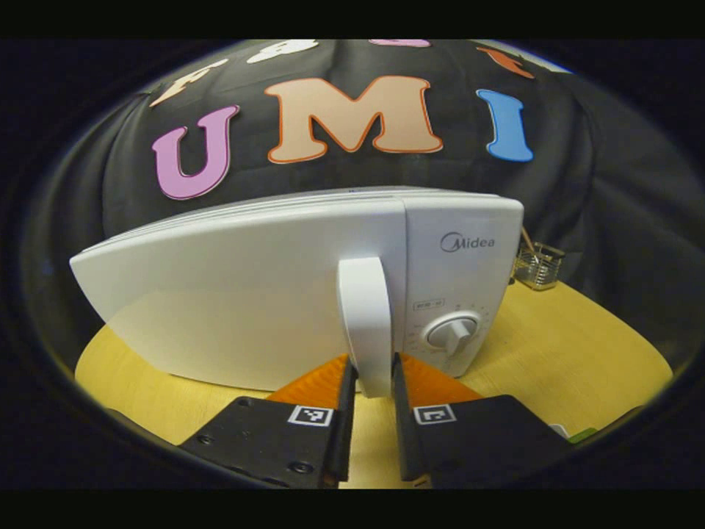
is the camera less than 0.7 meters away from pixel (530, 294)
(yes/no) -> Yes.
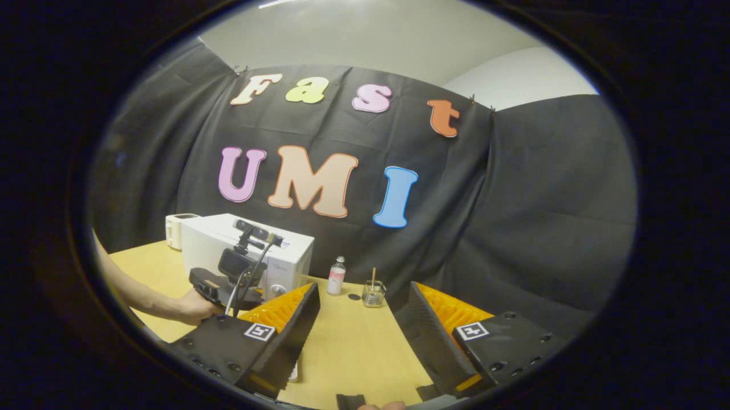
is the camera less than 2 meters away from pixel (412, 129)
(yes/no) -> Yes.
